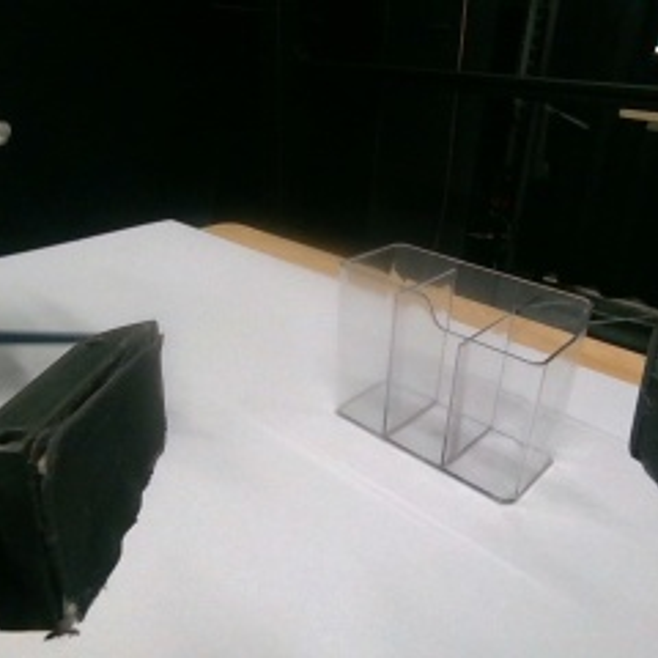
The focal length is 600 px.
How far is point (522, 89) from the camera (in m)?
1.12
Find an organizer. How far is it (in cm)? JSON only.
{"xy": [426, 360], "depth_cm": 31.9}
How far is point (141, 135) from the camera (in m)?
1.38
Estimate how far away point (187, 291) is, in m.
0.55
